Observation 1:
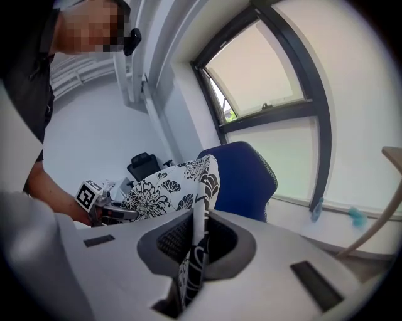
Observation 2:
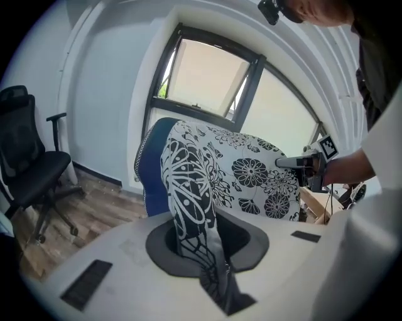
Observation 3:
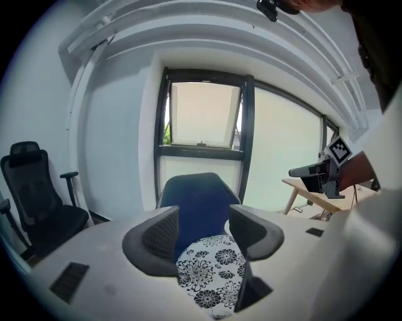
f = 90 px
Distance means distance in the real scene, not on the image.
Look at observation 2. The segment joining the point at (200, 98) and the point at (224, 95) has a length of 29.1 cm.
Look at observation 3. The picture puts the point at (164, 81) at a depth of 76.0 cm.
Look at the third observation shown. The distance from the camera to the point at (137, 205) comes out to 66.7 cm.
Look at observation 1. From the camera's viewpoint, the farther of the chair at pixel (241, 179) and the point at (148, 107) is the point at (148, 107).
